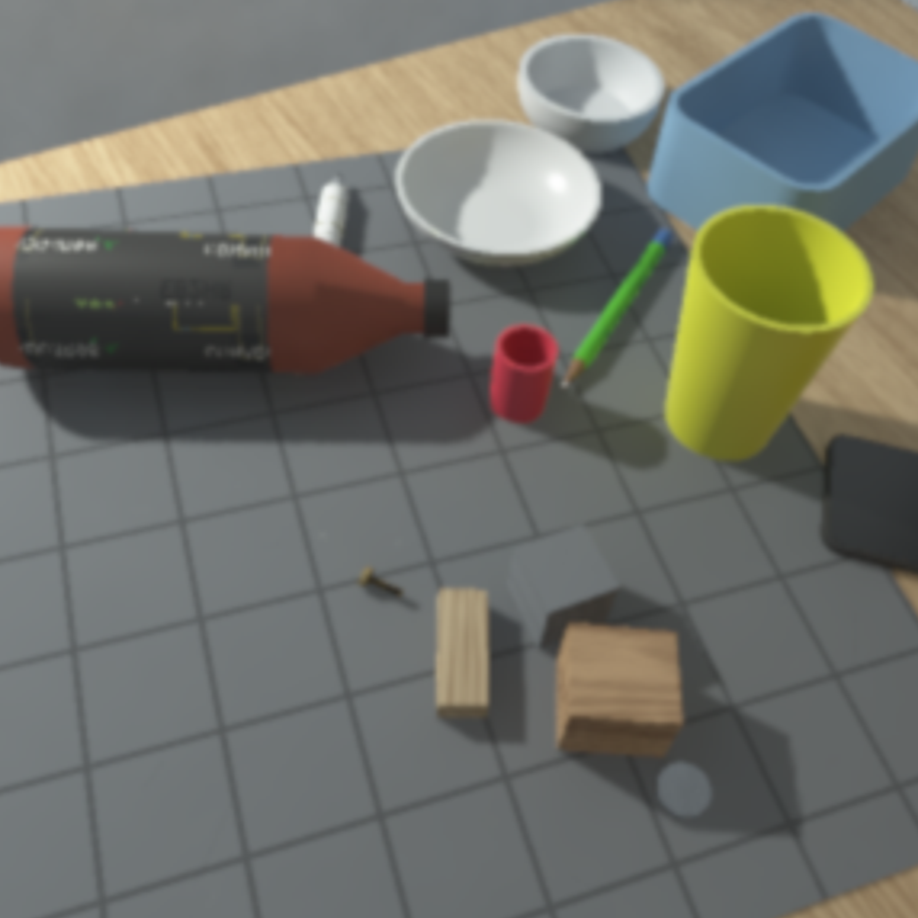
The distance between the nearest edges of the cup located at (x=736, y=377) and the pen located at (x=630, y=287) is 4 centimetres.
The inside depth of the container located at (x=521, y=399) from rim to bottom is 4 centimetres.
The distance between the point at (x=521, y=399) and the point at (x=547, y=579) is 11 centimetres.
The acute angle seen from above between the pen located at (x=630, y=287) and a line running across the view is 61 degrees.
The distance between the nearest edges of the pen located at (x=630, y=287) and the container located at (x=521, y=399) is 1 centimetre.
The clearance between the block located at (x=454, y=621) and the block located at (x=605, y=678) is 3 centimetres.
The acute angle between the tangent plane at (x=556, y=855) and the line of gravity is 90 degrees.
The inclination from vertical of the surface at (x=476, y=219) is 90 degrees.
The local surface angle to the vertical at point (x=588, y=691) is 90 degrees.
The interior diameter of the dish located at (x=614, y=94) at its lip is 8 centimetres.
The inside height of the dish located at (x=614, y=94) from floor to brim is 3 centimetres.
